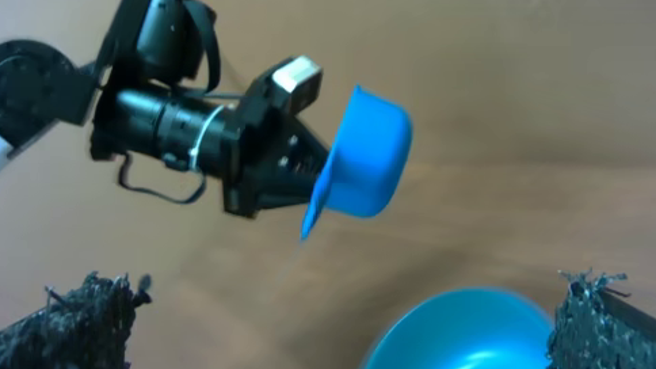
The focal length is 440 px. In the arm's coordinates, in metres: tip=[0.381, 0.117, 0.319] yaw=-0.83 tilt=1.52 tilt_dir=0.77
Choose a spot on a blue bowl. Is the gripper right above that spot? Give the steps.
Blue bowl: at (466, 342)
Going straight down, the gripper lands: below the image
Offset right in the image ≈ -0.041 m
Offset up in the image ≈ 0.184 m
Image right, in the arm's axes = (cos(yaw), sin(yaw)) = (cos(-0.83), sin(-0.83)) = (0.675, -0.738)
Image up, in the arm's axes = (-sin(yaw), cos(yaw)) = (0.738, 0.675)
Move = offset right × image right + offset up × image up = -0.041 × (0.675, -0.738) + 0.184 × (0.738, 0.675) = (0.108, 0.154) m
Goal = tip + move = (0.381, 0.117) + (0.108, 0.154) = (0.489, 0.271) m
Distance to move = √(0.108² + 0.154²) = 0.188 m
Lined up (within 0.02 m)? 0.188 ≥ 0.02, so no
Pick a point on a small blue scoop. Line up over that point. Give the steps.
Small blue scoop: at (358, 179)
Going straight down, the gripper lands: below the image
Offset right in the image ≈ -0.036 m
Offset up in the image ≈ 0.173 m
Image right, in the arm's axes = (cos(yaw), sin(yaw)) = (cos(-0.83), sin(-0.83)) = (0.675, -0.738)
Image up, in the arm's axes = (-sin(yaw), cos(yaw)) = (0.738, 0.675)
Move = offset right × image right + offset up × image up = -0.036 × (0.675, -0.738) + 0.173 × (0.738, 0.675) = (0.103, 0.143) m
Goal = tip + move = (0.381, 0.117) + (0.103, 0.143) = (0.484, 0.260) m
Distance to move = √(0.103² + 0.143²) = 0.176 m
Already lined up (within 0.02 m)? 0.176 ≥ 0.02, so no
